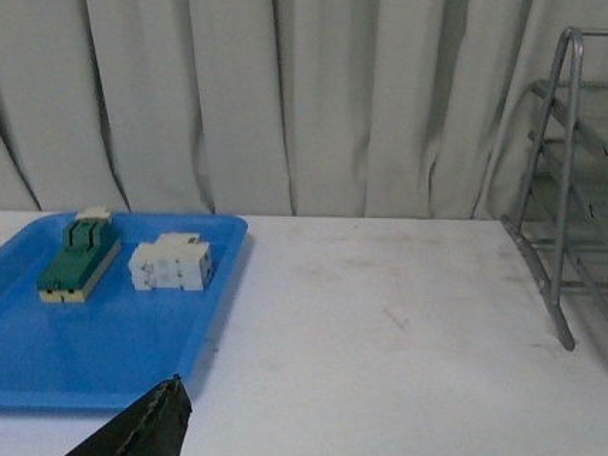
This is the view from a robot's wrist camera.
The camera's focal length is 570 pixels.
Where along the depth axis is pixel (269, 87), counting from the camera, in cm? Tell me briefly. Estimated at 66.4 cm.
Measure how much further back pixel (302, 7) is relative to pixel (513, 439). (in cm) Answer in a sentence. Depth difference is 20.2 cm.
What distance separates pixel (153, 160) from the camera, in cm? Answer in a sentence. It's roughly 73.1 cm from the lens.
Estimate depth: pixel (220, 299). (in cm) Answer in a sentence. I'd say 55.6 cm.
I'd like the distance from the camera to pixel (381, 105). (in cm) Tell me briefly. 66.0 cm from the camera.
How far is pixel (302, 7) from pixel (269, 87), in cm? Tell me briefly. ~9.5 cm
